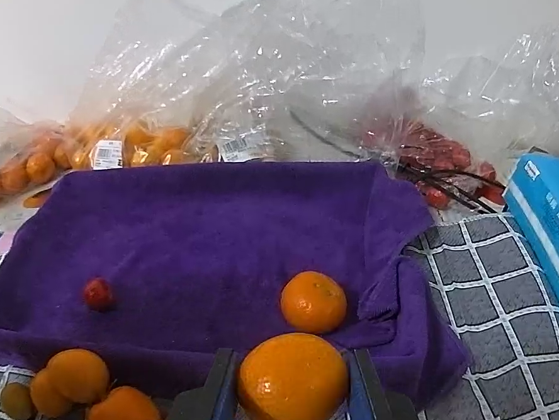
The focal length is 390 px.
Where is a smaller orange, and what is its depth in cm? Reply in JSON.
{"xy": [315, 306], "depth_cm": 24.1}
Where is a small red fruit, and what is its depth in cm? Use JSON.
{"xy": [97, 295], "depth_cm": 26.3}
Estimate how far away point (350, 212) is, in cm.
34.0
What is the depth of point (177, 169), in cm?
35.4
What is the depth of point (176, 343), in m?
0.251
